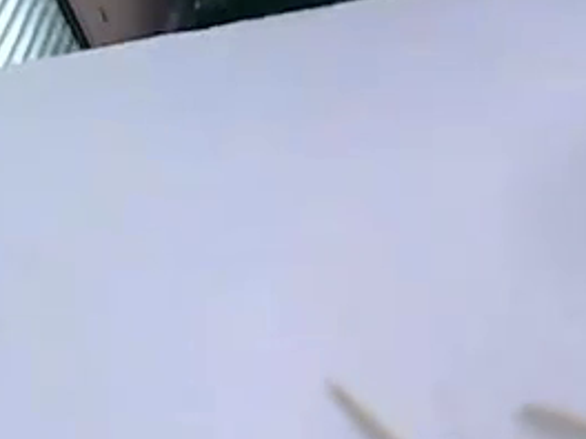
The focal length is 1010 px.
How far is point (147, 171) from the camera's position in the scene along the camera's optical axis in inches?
15.37

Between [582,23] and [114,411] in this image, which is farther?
[582,23]

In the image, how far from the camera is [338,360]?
32.0 centimetres

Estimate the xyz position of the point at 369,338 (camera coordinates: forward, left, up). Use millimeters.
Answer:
(324, -24, -38)

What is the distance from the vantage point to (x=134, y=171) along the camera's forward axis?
1.284 feet

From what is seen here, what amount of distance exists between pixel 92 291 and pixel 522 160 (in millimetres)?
156

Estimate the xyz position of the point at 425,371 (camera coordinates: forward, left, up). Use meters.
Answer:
(0.313, -0.040, -0.046)

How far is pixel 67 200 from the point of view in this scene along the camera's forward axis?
1.270 feet

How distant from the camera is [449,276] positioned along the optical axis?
1.099 feet

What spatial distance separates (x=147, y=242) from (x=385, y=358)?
0.101 metres

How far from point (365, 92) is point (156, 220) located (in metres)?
0.095

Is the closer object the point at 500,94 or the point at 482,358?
the point at 482,358

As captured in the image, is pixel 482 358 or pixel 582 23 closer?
pixel 482 358

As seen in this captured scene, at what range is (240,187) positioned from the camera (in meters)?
0.377

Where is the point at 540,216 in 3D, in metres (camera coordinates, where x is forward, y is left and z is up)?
(0.345, -0.080, 0.001)

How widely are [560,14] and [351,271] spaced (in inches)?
5.53

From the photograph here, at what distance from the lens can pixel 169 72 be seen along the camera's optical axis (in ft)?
1.400

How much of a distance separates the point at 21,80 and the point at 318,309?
19.0 cm

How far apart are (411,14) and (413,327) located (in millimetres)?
153

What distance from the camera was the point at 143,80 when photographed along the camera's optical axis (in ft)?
1.398

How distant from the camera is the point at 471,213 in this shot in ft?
1.152
